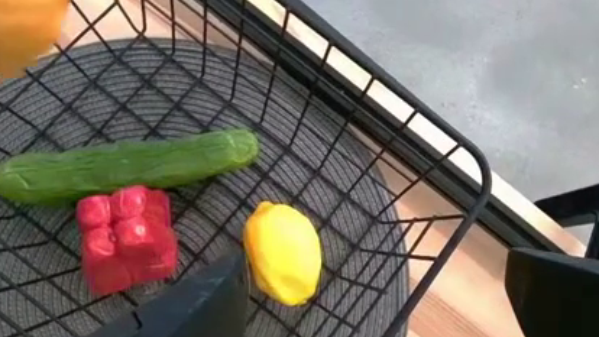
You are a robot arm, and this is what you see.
### Identify whether the red pepper is left or right of the gripper in the image. Format: JSON
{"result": "left"}

### The cucumber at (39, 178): still ahead of the fingertips after they advance 100 millimeters in the direction they face? Format: JSON
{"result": true}

### Estimate the distance between the camera and the lemon at (279, 233). In mm, please. Format: JSON
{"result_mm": 302}

